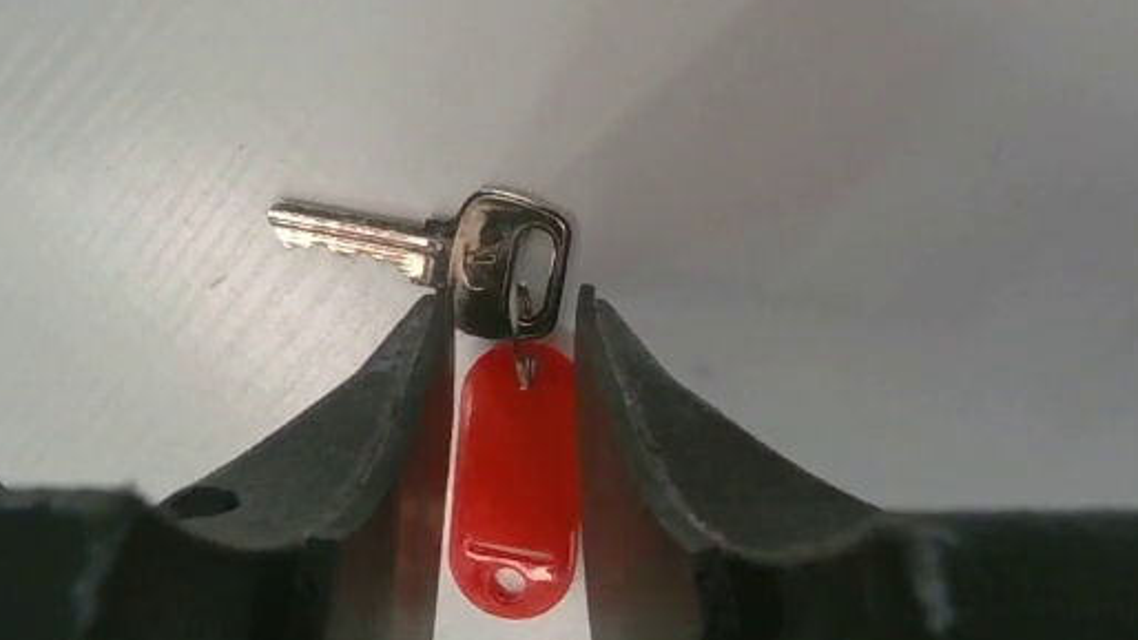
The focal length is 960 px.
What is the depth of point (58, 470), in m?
0.18
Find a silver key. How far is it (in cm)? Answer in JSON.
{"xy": [457, 255], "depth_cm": 16.4}
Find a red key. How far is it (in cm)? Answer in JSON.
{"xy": [516, 446], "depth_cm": 16.2}
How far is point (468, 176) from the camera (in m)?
0.16
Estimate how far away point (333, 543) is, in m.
0.06
